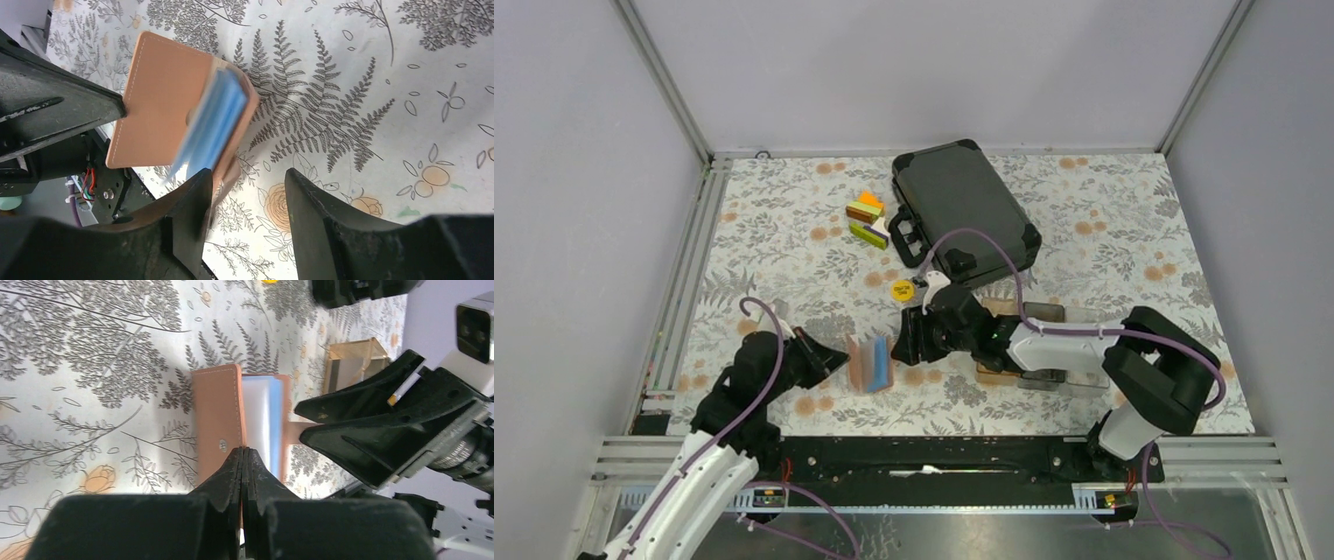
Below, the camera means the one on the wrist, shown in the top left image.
The blurred blue pockets at (212, 126) — left of the gripper or not? yes
